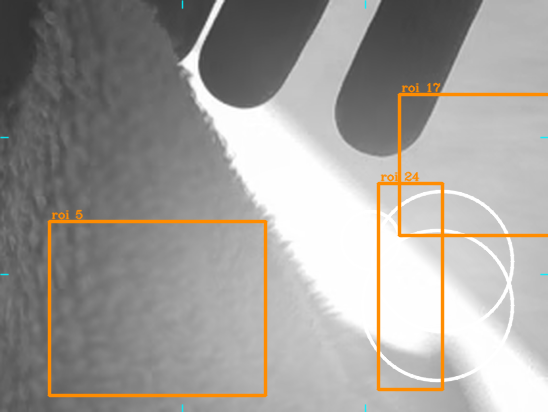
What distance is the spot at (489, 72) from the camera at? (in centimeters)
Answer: 77.7
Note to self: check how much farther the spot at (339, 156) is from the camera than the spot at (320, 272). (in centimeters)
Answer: 21.4
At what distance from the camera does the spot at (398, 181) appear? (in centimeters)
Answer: 82.8
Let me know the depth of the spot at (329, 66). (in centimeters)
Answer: 89.7
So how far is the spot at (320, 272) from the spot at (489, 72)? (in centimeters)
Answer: 28.0
